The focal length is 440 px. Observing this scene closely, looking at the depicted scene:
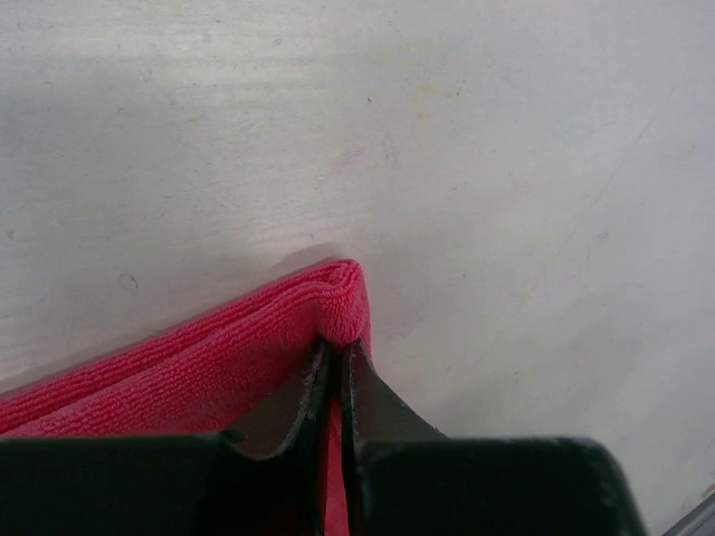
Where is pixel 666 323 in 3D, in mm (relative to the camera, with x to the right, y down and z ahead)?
(189, 32, 269)

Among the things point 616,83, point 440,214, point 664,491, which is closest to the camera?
point 440,214

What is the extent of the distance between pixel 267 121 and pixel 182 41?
2.8cm

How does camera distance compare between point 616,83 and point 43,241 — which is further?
point 616,83

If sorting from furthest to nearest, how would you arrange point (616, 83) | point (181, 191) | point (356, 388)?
point (616, 83) > point (181, 191) > point (356, 388)

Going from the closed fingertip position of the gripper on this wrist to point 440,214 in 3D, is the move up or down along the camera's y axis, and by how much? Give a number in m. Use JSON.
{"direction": "up", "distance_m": 0.046}

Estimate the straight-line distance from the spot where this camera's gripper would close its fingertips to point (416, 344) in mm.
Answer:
41

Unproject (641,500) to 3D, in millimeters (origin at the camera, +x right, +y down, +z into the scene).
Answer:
(213, 176, 331)

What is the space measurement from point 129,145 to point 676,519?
0.50 m

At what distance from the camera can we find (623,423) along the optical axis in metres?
0.28

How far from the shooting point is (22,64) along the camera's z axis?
97mm

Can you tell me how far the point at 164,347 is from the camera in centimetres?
13.0

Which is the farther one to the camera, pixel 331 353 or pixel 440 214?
pixel 440 214

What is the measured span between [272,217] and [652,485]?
36.8cm

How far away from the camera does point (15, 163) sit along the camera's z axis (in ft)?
0.33

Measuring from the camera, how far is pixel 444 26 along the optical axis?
14.3 cm

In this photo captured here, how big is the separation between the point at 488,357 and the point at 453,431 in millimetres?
39

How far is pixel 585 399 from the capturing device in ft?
0.82

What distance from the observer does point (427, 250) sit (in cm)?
16.6

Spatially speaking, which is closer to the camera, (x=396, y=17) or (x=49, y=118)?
(x=49, y=118)

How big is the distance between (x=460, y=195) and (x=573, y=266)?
0.08 m

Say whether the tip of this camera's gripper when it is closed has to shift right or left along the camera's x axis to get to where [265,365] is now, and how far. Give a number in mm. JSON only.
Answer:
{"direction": "left", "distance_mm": 25}

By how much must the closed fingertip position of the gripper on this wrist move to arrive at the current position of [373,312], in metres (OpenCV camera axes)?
(0.011, -0.009, 0.014)

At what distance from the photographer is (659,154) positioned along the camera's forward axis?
0.713 feet

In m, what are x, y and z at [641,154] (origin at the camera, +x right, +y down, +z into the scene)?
(0.135, -0.057, 0.210)

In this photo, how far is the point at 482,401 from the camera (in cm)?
20.7

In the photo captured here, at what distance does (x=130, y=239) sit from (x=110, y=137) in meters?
0.03
